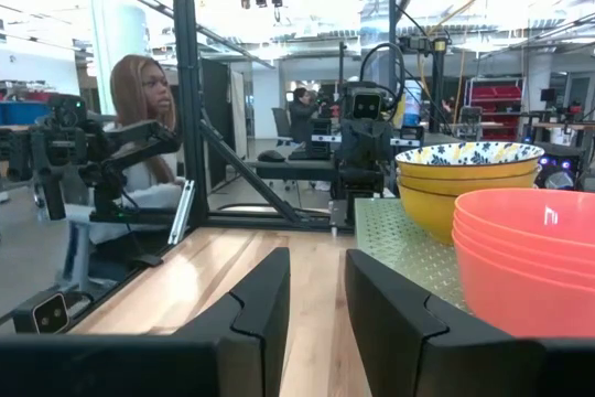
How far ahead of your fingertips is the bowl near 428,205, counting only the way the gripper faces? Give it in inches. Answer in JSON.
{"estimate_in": 7.3}
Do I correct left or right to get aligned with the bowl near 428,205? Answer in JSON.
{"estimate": "right"}
